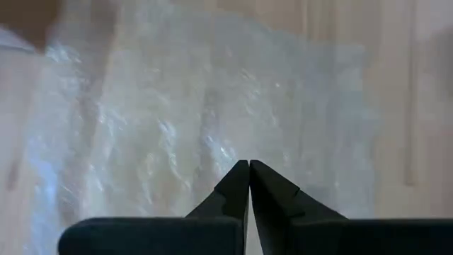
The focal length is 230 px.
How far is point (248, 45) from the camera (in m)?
0.240
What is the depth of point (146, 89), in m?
0.221
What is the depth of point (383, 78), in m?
0.256
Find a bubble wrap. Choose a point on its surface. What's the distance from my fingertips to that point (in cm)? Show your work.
Where the fingertips would meet: at (249, 169), depth ≈ 11.0 cm
Bubble wrap: at (182, 91), depth ≈ 22.5 cm
Ahead = object depth - fingertip depth = 22.5 - 11.0 = 11.5 cm
Right of the fingertips ≈ -5.5 cm
Down from the fingertips ≈ -5.7 cm
Straight-line distance = √(ahead² + right² + down²) = √(11.5² + (-5.5)² + (-5.7)²) = 14.0 cm
